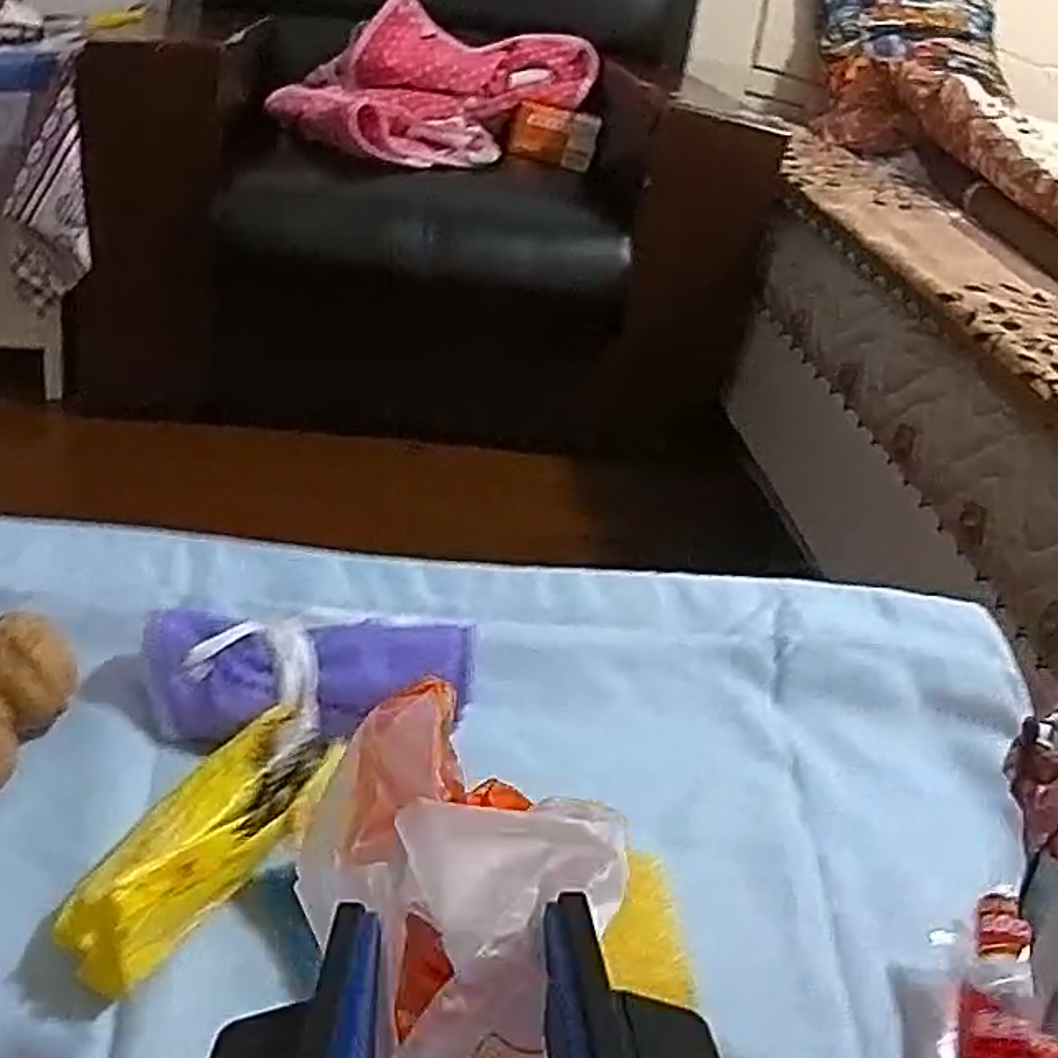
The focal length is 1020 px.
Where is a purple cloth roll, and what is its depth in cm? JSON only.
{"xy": [309, 672], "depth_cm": 29.6}
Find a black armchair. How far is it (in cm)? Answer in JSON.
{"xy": [420, 238], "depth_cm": 121.9}
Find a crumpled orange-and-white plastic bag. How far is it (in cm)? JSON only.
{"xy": [474, 928], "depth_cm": 13.3}
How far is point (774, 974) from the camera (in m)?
0.275
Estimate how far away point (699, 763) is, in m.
0.331
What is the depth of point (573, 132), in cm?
141.6
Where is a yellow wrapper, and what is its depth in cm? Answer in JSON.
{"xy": [193, 854], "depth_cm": 23.4}
